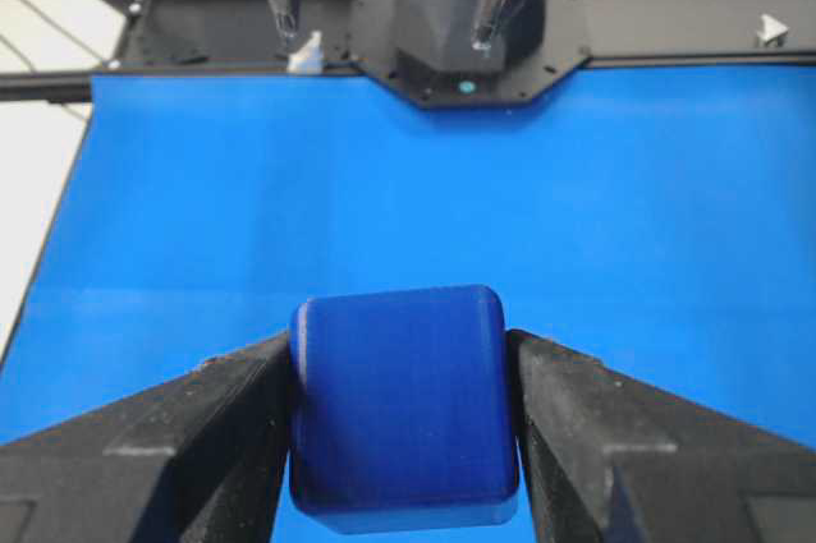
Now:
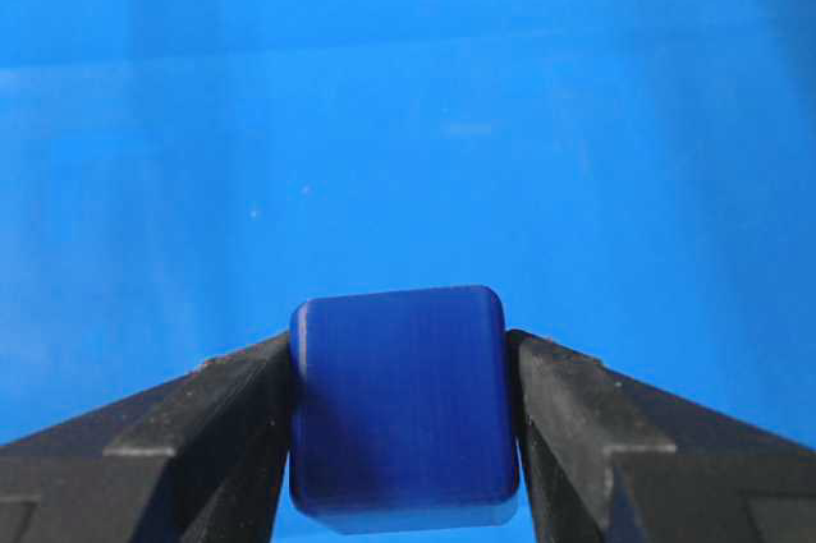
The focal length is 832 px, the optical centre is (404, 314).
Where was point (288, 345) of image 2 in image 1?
on the gripper
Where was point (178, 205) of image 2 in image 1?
hidden
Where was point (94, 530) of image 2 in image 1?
on the gripper
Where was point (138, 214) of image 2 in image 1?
hidden
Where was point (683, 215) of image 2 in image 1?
hidden
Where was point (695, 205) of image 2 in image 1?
hidden
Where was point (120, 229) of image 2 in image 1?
hidden
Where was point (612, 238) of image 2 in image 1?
hidden
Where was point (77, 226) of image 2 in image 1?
hidden
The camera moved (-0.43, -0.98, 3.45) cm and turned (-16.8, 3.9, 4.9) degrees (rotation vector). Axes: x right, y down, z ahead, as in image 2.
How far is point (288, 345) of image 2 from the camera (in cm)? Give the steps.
Same point in image 1: it moves with the camera, so can't triangulate
Estimated depth ≈ 14.7 cm
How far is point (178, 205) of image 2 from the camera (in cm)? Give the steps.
Same point in image 1: hidden, so can't triangulate
Estimated depth ≈ 46.7 cm
